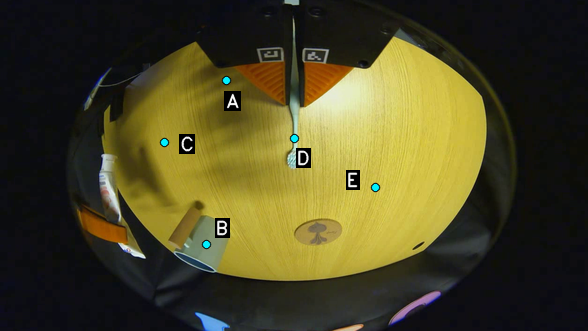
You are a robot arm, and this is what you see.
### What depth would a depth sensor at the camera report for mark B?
0.179 m

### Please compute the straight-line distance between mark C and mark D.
0.202 m

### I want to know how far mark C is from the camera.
0.166 m

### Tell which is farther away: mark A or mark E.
mark E

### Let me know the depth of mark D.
0.164 m

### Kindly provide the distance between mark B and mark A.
0.265 m

